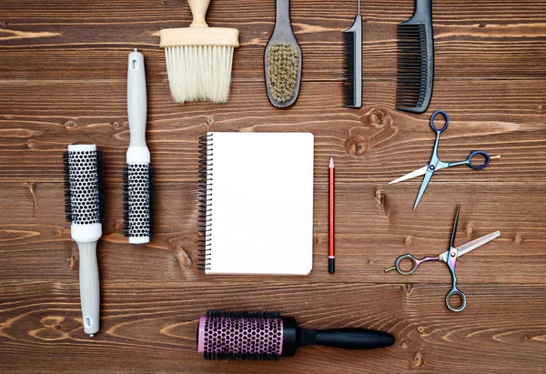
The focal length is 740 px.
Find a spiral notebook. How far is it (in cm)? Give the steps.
Location: (257, 203)
Endpoints: (257, 134), (258, 272)
Size in the image = sqrt((258 - 257)^2 + (272 - 134)^2) = 138 px
Physical size: about 19.3 cm
Depth = focal length * physical size / size in the image = 740 * 19.3 / 138 = 103.5 cm
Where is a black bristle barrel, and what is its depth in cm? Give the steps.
Location: (275, 336)
Endpoints: (198, 334), (393, 339)
Size in the image = sqrt((393 - 198)^2 + (339 - 334)^2) = 195 px
Physical size: about 26.3 cm
Depth = focal length * physical size / size in the image = 740 * 26.3 / 195 = 99.8 cm
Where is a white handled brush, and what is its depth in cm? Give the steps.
Location: (136, 157)
Endpoints: (135, 48), (138, 243)
Size in the image = sqrt((138 - 135)^2 + (243 - 48)^2) = 195 px
Physical size: about 26.6 cm
Depth = focal length * physical size / size in the image = 740 * 26.6 / 195 = 100.9 cm
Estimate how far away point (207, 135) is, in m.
1.028
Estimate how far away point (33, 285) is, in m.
1.049
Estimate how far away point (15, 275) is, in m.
1.049
